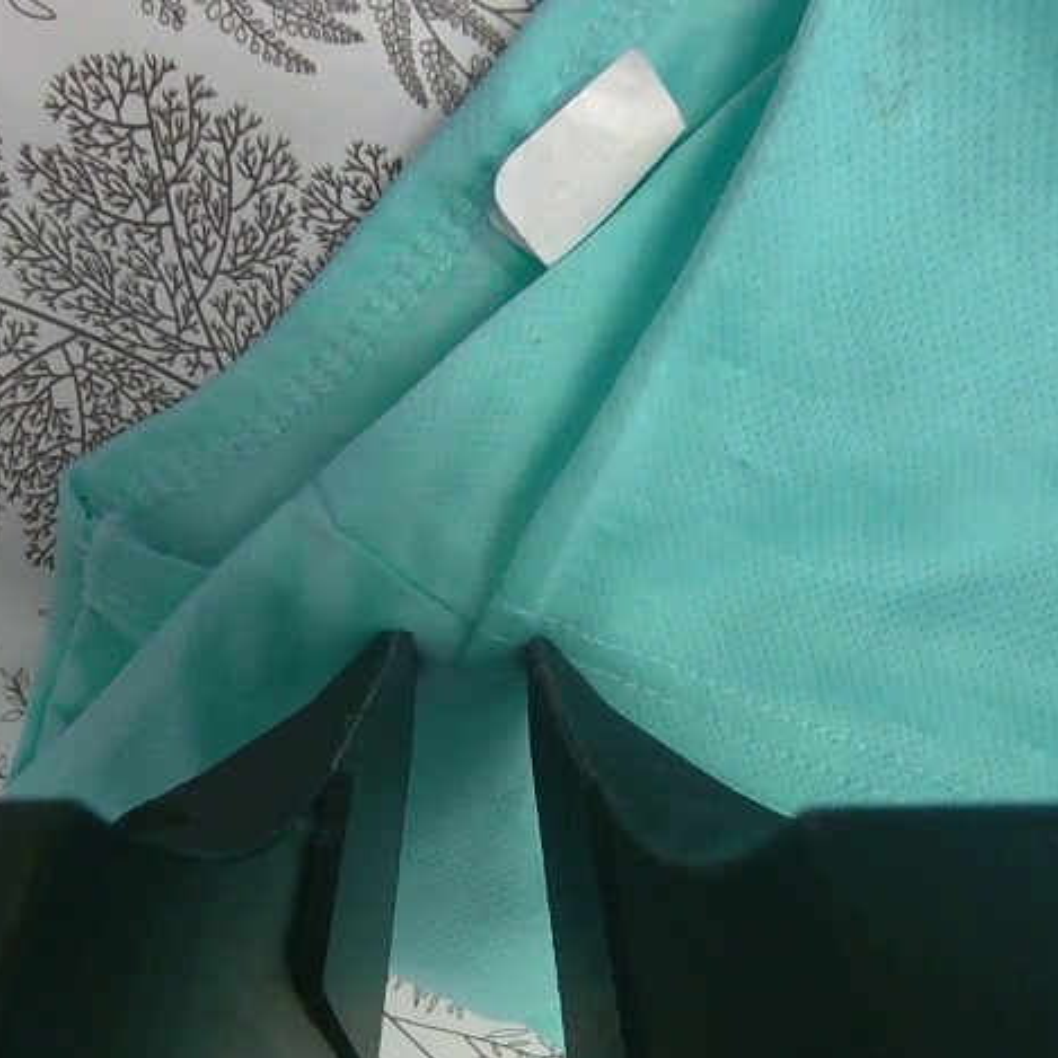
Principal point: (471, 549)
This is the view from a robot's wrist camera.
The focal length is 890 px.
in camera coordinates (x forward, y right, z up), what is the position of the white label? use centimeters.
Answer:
(12.3, 1.5, 5.5)
